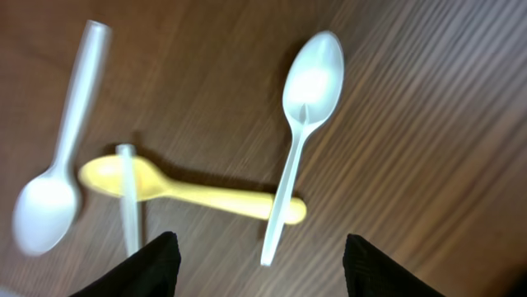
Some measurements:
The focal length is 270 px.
Query: How much does the wrist need to advance for the fingertips to be even with the white spoon at (315, 77)?
A) 39 cm
B) 10 cm
C) 20 cm
Result: B)
Query: Along the approach vector, what's the offset from the TCP to the translucent white handle at (88, 67)?
A) 11 cm
B) 22 cm
Result: A)
Query: Sideways adjustment for the translucent white handle at (88, 67)?
A) 11 cm left
B) 11 cm right
Result: A)
Query: I need to line up with the white spoon at (315, 77). How far sideways?
A) 3 cm right
B) 3 cm left
Result: A)
